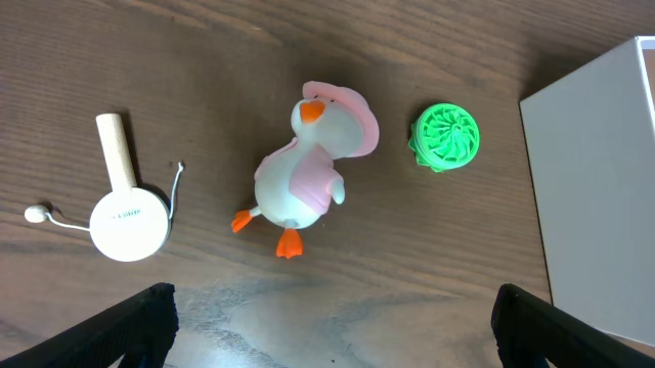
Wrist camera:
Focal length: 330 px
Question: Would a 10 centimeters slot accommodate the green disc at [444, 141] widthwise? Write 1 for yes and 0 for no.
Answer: 1

